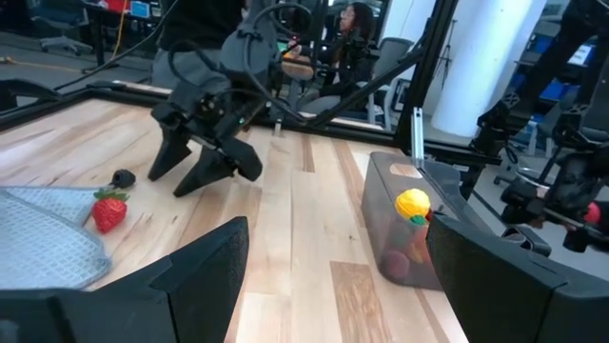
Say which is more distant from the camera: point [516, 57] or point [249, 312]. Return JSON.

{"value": "point [516, 57]"}

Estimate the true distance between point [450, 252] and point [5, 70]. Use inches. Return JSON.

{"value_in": 173.0}

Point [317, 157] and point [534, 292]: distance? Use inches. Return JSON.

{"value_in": 22.9}

